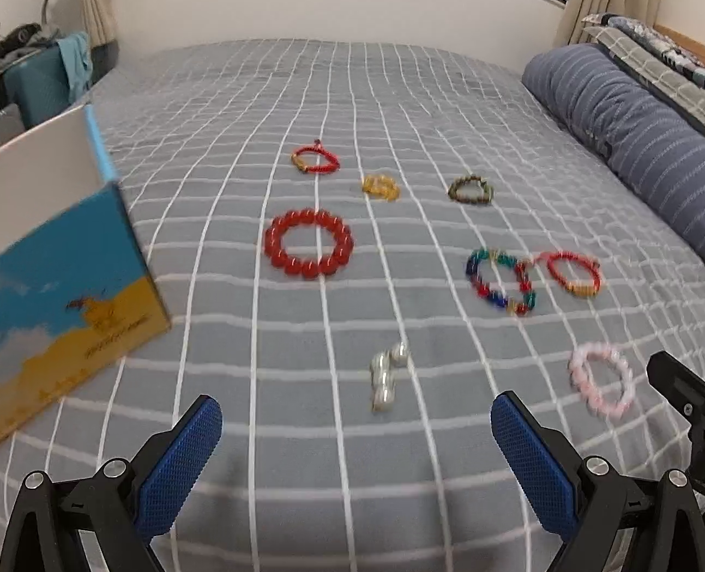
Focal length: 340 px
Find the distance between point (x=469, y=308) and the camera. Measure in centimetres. 24.2
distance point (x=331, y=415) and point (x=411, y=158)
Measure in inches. 13.8
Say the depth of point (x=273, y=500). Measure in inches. 5.6
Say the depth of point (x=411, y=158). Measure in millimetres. 417
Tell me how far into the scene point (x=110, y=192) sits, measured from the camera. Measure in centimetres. 12.4
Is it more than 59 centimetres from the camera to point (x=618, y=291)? no
